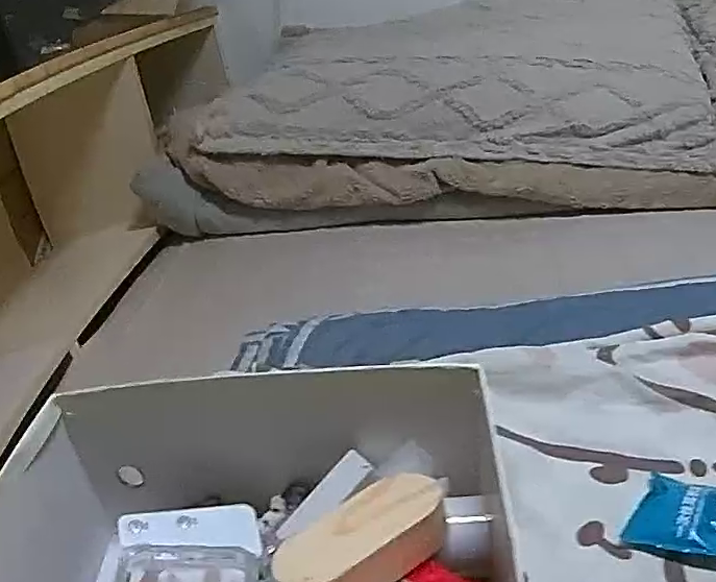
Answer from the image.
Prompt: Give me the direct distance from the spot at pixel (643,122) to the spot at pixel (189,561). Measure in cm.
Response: Close to 72.0 centimetres.

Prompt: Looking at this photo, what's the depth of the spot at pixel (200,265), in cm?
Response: Roughly 81.0 centimetres from the viewpoint.

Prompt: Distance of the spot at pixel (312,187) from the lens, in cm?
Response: 81.2 centimetres.

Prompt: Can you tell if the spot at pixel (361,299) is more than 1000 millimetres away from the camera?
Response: No

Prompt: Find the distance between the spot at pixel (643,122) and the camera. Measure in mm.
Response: Estimated at 744 millimetres.

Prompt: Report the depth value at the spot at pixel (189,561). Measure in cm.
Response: About 29.4 centimetres.

